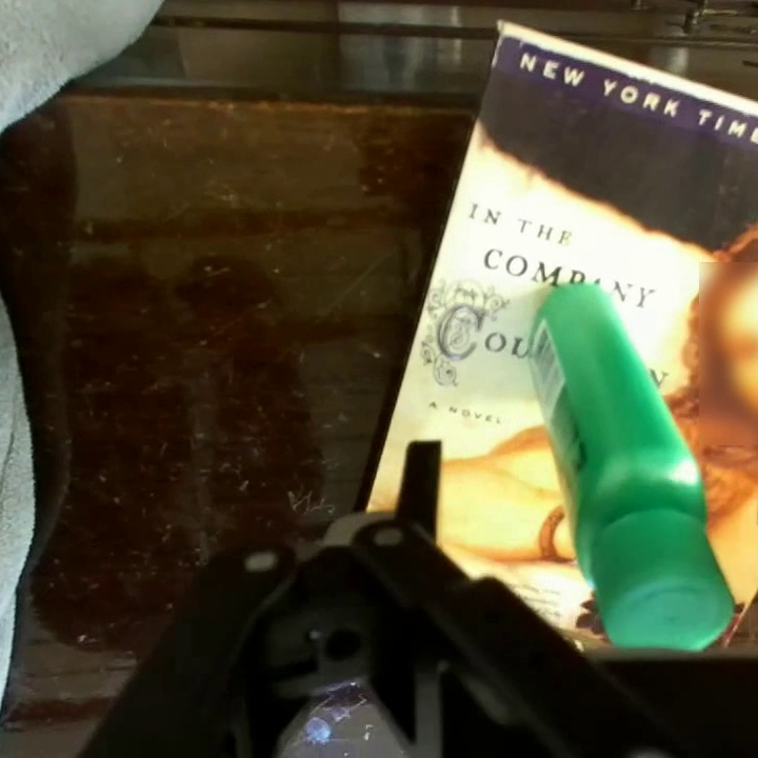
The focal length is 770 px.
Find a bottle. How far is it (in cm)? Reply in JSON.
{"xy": [624, 421], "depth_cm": 14.8}
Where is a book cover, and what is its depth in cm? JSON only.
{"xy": [514, 168], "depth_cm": 18.7}
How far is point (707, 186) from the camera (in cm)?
18.9
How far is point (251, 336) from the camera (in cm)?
23.4
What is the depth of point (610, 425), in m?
0.149
